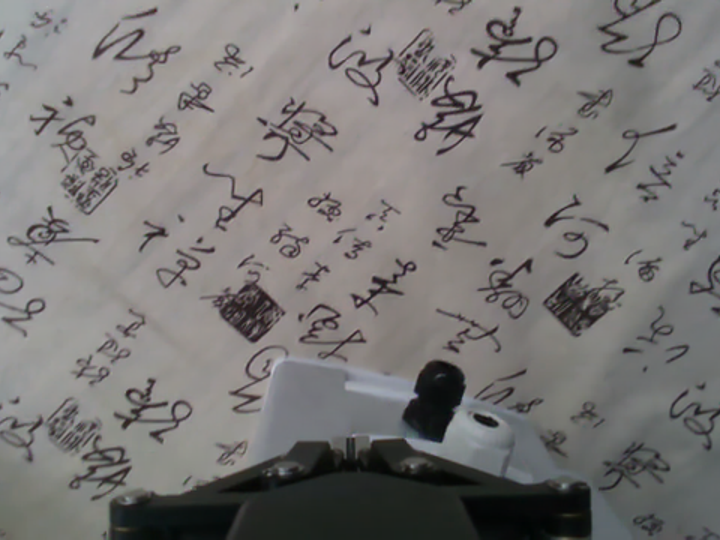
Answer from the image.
So how far away from us is the surface at (561,345) in this picture? Answer in a sentence. The camera is separated from the surface at (561,345) by 410 mm.
How long would a straight line from the surface at (125,458) to the surface at (657,507) be? Answer in a sentence. distance from the surface at (125,458) to the surface at (657,507) is roughly 335 mm
How far is it from the surface at (204,212) over to the surface at (669,249)? Answer in a sentence. In the real scene, the surface at (204,212) and the surface at (669,249) are separated by 272 mm, point to point.
Find the depth of the surface at (125,458). Answer in a sentence. Seen from the camera, the surface at (125,458) lies at a depth of 416 mm.
depth from camera for the surface at (513,348)
Answer in a sentence. The picture puts the surface at (513,348) at a depth of 410 mm.
